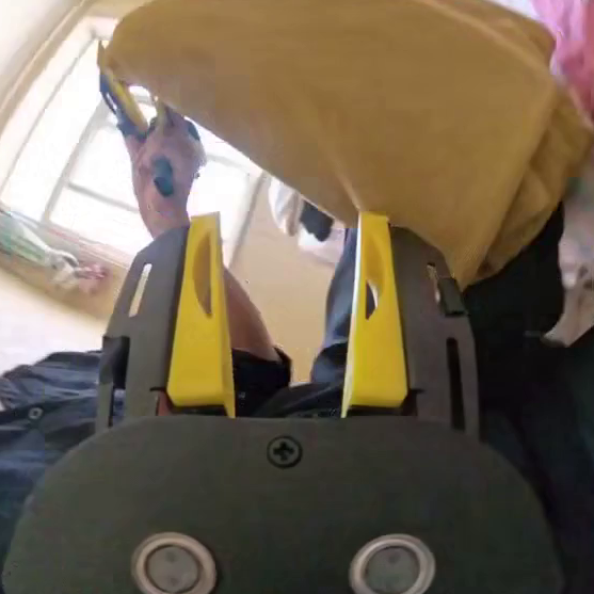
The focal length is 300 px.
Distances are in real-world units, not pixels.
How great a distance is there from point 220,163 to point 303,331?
120.0 cm

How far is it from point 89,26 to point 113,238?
1.99m

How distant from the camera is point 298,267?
174.3 cm

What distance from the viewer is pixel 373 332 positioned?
0.251 ft

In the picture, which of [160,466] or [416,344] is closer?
[160,466]

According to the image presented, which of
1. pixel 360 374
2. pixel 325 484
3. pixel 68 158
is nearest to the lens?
pixel 325 484

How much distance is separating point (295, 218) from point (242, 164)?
115.4cm

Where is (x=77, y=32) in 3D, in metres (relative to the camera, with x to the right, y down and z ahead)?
(-1.876, -2.057, 1.382)

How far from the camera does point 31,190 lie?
158.1 cm

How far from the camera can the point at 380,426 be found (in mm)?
55

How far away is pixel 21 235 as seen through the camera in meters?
1.30

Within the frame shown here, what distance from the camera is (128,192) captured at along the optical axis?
1.70 meters

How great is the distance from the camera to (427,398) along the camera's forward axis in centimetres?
6.6

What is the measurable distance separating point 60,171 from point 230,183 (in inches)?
51.59

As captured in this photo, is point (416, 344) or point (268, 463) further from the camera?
point (416, 344)

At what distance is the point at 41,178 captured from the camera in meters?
1.59

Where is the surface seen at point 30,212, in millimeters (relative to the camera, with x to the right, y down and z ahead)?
(-1947, -483, 1591)

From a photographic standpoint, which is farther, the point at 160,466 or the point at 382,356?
the point at 382,356

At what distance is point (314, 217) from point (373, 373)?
2.811ft

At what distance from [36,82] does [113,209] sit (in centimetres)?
134.0

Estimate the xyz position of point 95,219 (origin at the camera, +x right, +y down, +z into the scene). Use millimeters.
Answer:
(-1343, -450, 1666)

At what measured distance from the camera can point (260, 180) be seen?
5.562ft

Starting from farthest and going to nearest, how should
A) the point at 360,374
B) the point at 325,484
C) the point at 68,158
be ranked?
the point at 68,158 → the point at 360,374 → the point at 325,484
